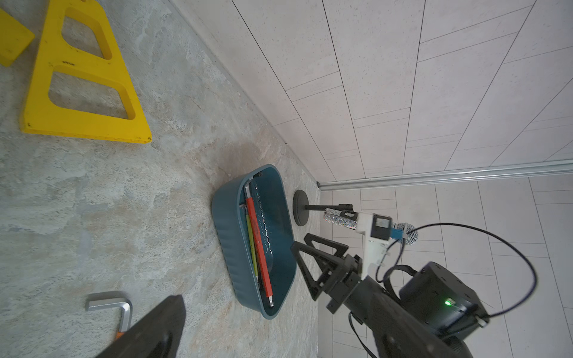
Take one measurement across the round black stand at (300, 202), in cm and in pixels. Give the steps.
Actual size ≈ 10.6 cm
Opposite edges: (300, 190), (300, 225)
Size in the image = 225 - 190 = 35 px
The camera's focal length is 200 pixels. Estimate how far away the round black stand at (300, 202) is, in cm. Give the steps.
Distance from the camera = focal length * actual size / size in the image = 200 * 10.6 / 35 = 60.6 cm
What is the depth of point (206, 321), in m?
0.303
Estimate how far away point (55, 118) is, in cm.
16.2
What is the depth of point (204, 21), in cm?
32.3
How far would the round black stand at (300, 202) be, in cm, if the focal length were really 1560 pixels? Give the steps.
Distance from the camera = focal length * actual size / size in the image = 1560 * 10.6 / 35 = 472.5 cm
